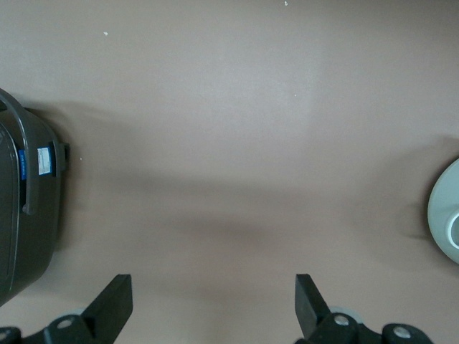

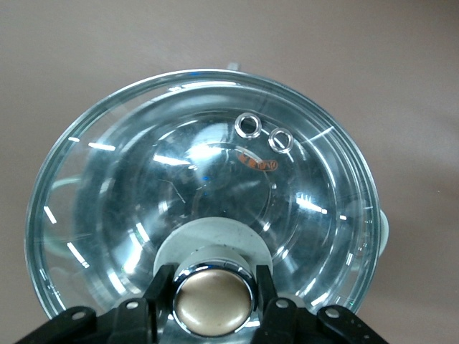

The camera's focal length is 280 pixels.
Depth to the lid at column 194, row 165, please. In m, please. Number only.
0.227
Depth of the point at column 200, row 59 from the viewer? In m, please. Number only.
0.325
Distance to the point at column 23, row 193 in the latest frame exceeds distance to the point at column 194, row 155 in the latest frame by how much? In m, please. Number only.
0.116
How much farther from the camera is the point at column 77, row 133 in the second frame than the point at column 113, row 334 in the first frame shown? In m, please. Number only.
0.066
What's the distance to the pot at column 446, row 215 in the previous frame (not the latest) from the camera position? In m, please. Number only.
0.467
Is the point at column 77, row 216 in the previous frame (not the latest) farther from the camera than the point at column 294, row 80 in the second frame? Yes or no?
Yes
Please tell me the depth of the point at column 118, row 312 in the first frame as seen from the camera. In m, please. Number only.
0.133
